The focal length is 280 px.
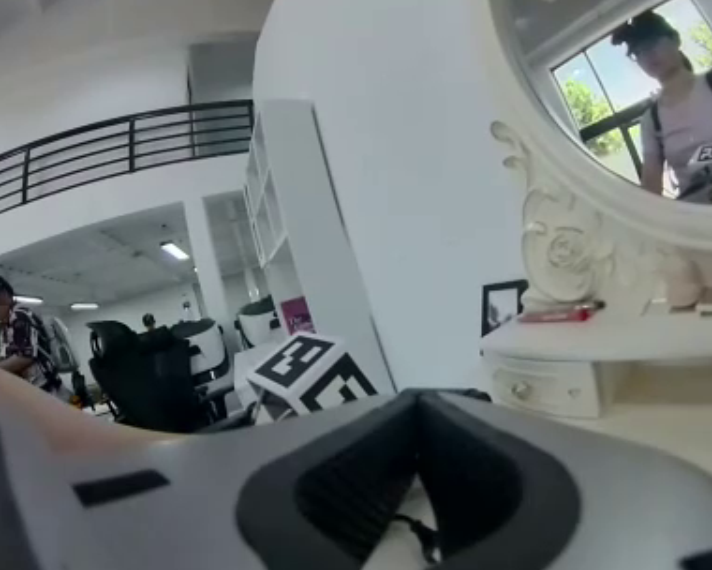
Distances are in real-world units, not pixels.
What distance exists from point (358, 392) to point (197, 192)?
333.1 centimetres

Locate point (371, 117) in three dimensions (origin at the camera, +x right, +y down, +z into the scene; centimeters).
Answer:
(3.2, -51.2, 78.1)

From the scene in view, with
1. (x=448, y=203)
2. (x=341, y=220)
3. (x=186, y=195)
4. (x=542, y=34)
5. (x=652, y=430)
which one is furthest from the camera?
(x=186, y=195)

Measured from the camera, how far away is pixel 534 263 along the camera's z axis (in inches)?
15.12

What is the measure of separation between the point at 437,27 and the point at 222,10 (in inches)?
185.55

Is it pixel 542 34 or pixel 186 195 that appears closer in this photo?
pixel 542 34

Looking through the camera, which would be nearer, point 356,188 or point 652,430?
point 652,430

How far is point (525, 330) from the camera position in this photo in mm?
361

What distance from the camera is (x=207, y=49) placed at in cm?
324.9

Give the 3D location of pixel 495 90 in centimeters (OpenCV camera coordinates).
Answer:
(20.3, -29.7, 33.4)

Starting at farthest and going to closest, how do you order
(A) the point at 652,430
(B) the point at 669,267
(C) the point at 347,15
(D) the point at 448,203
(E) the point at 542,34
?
(C) the point at 347,15, (D) the point at 448,203, (E) the point at 542,34, (B) the point at 669,267, (A) the point at 652,430

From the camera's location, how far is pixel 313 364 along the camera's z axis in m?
0.21

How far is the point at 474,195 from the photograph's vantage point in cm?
51.3

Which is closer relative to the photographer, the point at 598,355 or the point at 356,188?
the point at 598,355

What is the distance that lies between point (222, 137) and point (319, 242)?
9.460 feet

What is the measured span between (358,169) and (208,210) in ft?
9.19

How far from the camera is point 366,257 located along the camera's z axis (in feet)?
3.69

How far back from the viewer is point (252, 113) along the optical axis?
10.448 ft

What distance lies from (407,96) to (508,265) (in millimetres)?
483

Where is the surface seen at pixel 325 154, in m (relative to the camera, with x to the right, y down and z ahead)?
(-0.158, -0.587, 1.225)

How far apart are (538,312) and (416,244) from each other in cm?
43.5

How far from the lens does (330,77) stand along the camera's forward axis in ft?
3.20

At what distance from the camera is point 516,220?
0.44 m
